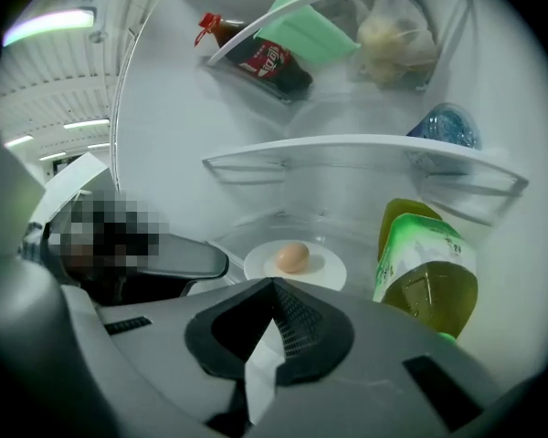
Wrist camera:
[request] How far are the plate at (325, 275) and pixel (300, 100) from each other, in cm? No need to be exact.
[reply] 46 centimeters
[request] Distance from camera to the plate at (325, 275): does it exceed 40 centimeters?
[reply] no
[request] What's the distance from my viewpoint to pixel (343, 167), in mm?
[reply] 329 millimeters
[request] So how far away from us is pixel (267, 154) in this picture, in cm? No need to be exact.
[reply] 36 centimeters
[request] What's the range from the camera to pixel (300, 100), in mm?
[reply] 337 millimeters
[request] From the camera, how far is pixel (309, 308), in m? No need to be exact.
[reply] 0.07 meters
